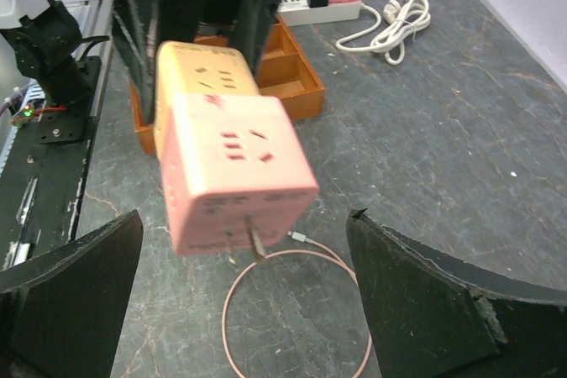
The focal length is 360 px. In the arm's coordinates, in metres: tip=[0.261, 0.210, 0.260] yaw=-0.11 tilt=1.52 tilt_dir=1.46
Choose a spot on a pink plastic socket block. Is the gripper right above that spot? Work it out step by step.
Pink plastic socket block: at (235, 171)
Where the gripper would land: (252, 347)
Gap right in the picture ~ -0.003 m
Gap up in the picture ~ 0.018 m
Picture right, in the arm's axes = (cos(yaw), sin(yaw)) = (cos(-0.11), sin(-0.11)) = (0.994, -0.110)
Picture up, in the arm's axes = (-sin(yaw), cos(yaw)) = (0.110, 0.994)
Move = gap right * picture right + gap up * picture up = -0.003 * (0.994, -0.110) + 0.018 * (0.110, 0.994) = (-0.001, 0.018) m
New position = tip + move = (0.261, 0.210) + (-0.001, 0.018) = (0.260, 0.228) m
Distance to move = sqrt((-0.001)**2 + 0.018**2) = 0.018 m
Lined up (within 0.02 m)? 0.018 < 0.02, so yes
